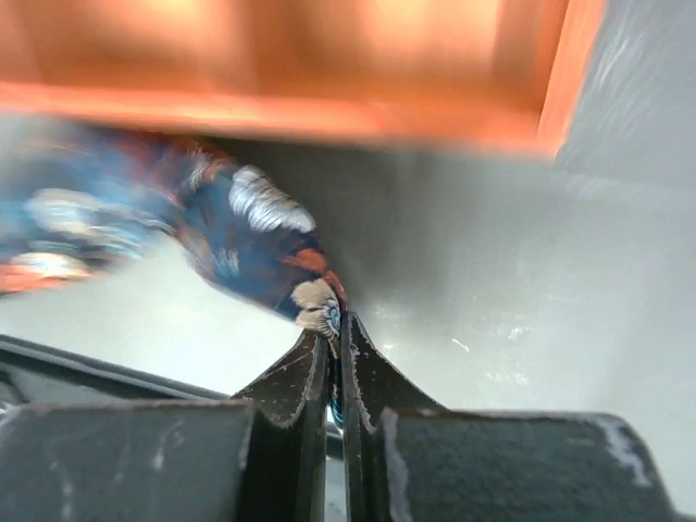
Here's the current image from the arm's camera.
Between the surface at (84, 417) and the surface at (635, 143), the lens is nearest to the surface at (84, 417).
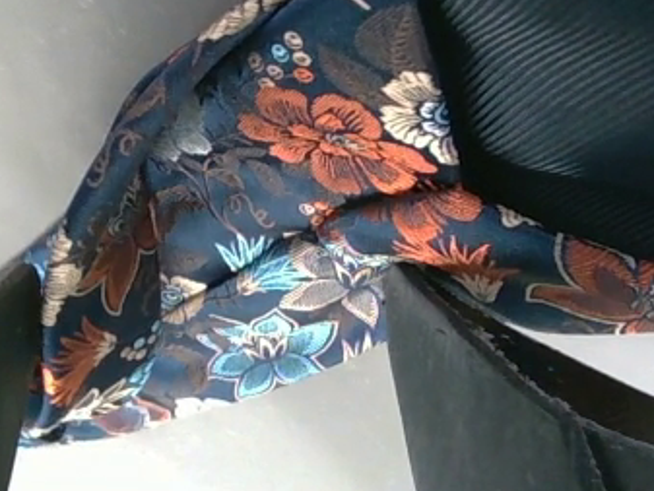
Between the surface at (387, 305) and the surface at (251, 136), the lens is nearest to the surface at (251, 136).
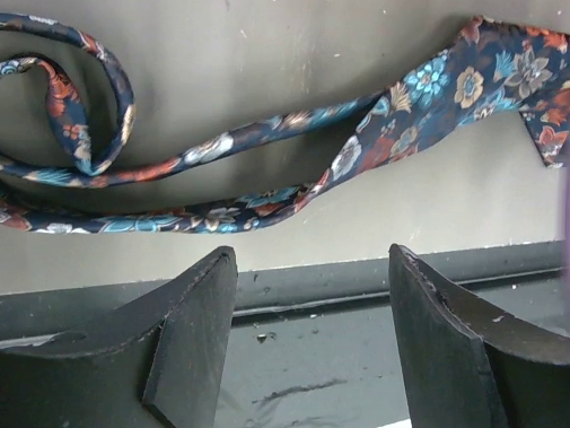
Between the surface at (184, 236) and the surface at (173, 364), the lens is nearest to the surface at (173, 364).
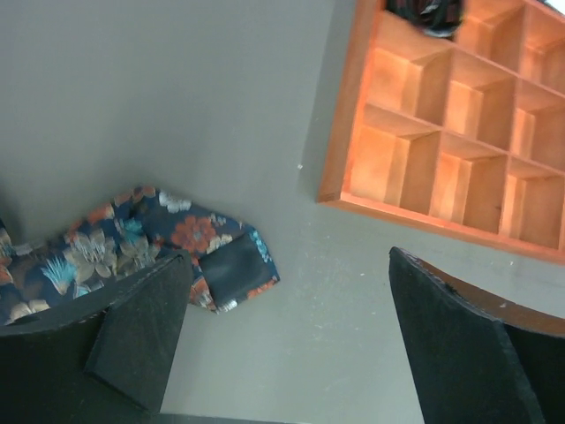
Between the surface at (263, 26) and the surface at (499, 407), the lens is nearest to the surface at (499, 407).
